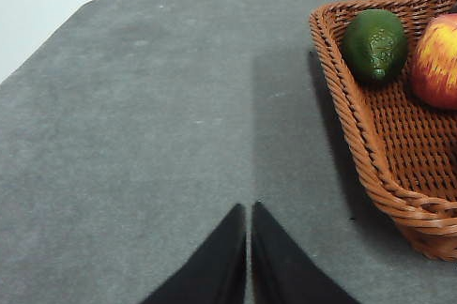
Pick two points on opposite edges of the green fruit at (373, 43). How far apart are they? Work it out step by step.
Physical size ~ 6.8 cm
Edges: (357, 14), (394, 80)
Size in the image = sqrt((394 - 357)**2 + (80 - 14)**2) = 76 px
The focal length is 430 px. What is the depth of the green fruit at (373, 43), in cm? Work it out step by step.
Distance = focal length * physical size / size in the image = 430 * 6.8 / 76 = 38.5 cm
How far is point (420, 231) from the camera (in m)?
0.191
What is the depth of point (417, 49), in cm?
32.9
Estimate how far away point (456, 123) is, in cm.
32.8
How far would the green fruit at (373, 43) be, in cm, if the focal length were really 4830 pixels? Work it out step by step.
Distance = focal length * physical size / size in the image = 4830 * 6.8 / 76 = 432.2 cm
